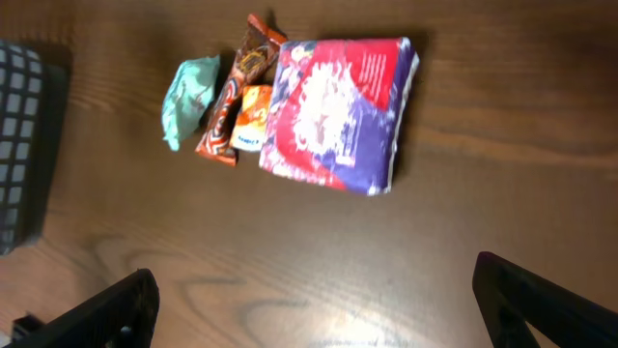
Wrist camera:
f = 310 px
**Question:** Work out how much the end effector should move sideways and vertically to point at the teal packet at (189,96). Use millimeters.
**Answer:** 139 left, 0 up

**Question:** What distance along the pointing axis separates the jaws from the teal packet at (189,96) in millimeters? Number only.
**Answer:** 299

